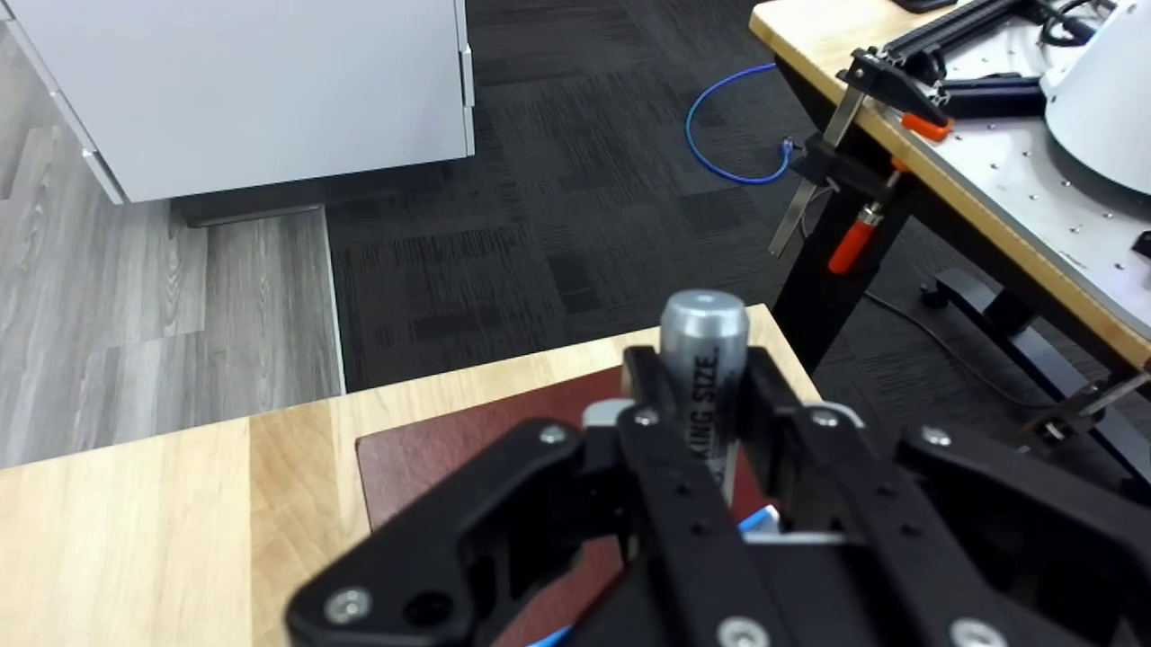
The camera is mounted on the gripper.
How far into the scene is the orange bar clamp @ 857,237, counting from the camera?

67.7 centimetres, roughly.

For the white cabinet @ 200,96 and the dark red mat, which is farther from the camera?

The white cabinet, by depth.

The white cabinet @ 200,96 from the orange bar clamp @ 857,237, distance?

Roughly 131.2 centimetres.

